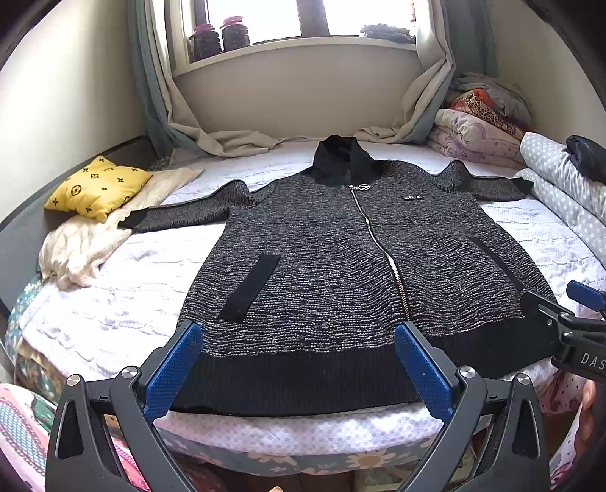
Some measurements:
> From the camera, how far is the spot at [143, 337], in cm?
24 centimeters from the camera.
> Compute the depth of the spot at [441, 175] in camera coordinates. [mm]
About 496 millimeters.
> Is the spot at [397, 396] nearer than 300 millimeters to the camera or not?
Yes.
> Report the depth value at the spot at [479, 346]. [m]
Somewhere near 0.17 meters.
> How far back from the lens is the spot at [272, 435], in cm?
The camera is 16 centimeters from the spot at [272, 435].
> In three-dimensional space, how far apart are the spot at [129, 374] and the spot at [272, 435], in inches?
Roughly 6 inches.
